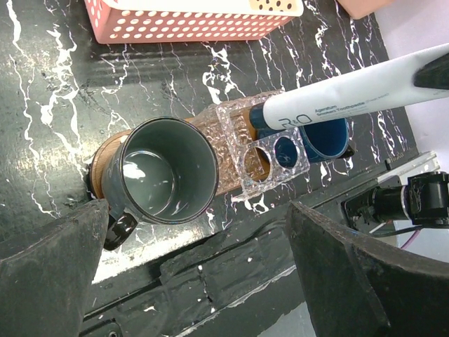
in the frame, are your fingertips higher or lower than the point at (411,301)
The fingertips are higher in the frame.

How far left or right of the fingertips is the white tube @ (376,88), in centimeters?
Estimate: 12.3 cm to the right.

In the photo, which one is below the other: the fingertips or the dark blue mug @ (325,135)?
The fingertips appear below the dark blue mug @ (325,135) in the photo.

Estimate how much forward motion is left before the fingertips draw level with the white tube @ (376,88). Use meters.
Around 0.095 m forward.

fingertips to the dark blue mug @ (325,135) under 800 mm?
Yes

